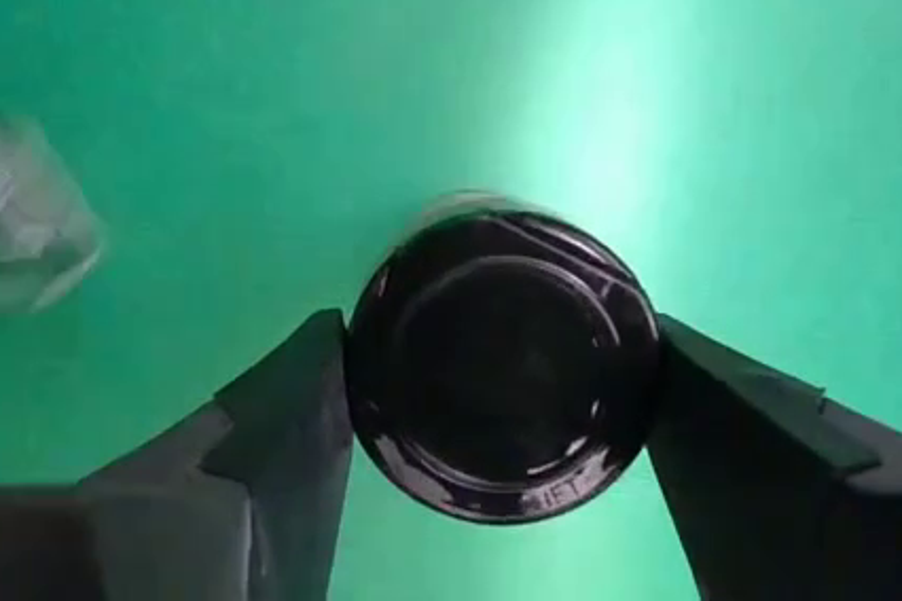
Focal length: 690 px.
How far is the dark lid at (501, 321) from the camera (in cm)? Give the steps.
True span ~ 4.4 cm
Edges: (501, 210), (501, 521)
Apparent span = 521 - 210 = 311 px
Distance = focal length * true span / apparent span = 690 * 4.4 / 311 = 9.8 cm
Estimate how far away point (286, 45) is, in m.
0.242
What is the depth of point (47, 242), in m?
0.207
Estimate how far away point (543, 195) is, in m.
0.246
